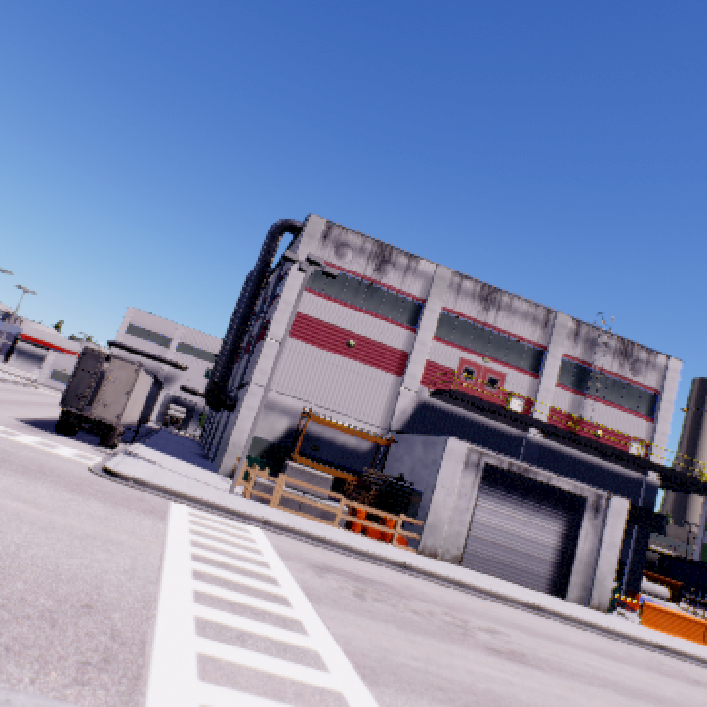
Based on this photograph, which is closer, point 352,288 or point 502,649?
point 502,649

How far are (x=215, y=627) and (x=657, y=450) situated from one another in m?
36.2

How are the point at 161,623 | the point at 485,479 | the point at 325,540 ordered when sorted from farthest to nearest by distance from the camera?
the point at 485,479 → the point at 325,540 → the point at 161,623

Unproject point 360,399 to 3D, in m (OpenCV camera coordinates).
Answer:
(0.30, 2.43, 34.66)

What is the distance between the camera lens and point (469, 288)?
37.0 m

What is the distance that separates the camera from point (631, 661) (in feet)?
63.1

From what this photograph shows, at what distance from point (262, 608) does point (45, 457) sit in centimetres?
1159

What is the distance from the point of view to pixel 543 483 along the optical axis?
28.2 metres

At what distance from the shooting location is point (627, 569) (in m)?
37.8

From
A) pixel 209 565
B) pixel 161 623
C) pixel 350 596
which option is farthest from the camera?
pixel 350 596

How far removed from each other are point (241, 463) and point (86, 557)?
14.8m

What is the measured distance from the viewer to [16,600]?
7.28 m

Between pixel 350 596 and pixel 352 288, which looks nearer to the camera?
pixel 350 596

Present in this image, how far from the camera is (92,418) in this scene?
28.0m

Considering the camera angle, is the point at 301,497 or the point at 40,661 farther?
the point at 301,497

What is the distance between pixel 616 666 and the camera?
17.2 m

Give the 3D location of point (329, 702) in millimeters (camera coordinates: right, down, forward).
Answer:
(-307, 4023, 7653)

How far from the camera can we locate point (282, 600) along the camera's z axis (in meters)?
11.7

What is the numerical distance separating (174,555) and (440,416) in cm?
2493

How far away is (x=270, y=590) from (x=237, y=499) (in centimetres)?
1173

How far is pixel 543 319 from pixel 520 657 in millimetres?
26613

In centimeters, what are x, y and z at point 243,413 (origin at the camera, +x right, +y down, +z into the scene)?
(-581, 303, 3270)

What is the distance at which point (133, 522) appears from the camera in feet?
46.0
